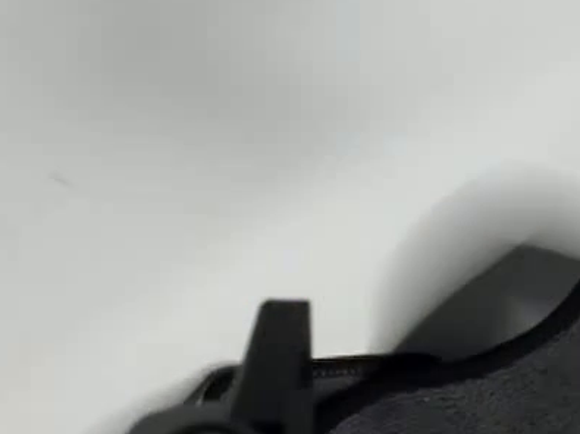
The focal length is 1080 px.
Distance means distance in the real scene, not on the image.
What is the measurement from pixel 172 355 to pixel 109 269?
3.9 centimetres

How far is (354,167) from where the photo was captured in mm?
355

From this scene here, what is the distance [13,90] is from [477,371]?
175mm

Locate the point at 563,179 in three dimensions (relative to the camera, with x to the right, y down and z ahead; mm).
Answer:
(96, -13, 373)

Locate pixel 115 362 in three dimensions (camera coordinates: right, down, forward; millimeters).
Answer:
(-58, 49, 366)

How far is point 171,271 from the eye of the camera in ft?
1.17

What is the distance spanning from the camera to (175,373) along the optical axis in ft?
1.22

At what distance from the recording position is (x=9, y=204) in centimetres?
33.6

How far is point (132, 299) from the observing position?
0.36 metres

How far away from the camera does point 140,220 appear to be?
34.7 centimetres

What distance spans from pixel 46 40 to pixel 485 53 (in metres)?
0.14

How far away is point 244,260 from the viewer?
36.0 centimetres

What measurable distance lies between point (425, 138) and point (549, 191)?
53 mm

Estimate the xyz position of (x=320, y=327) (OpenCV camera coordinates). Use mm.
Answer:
(11, 39, 377)

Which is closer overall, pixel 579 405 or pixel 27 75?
pixel 27 75

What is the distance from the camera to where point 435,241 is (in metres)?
0.37

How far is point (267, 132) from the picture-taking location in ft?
1.13

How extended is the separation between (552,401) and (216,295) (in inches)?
4.83

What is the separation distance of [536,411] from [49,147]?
186mm
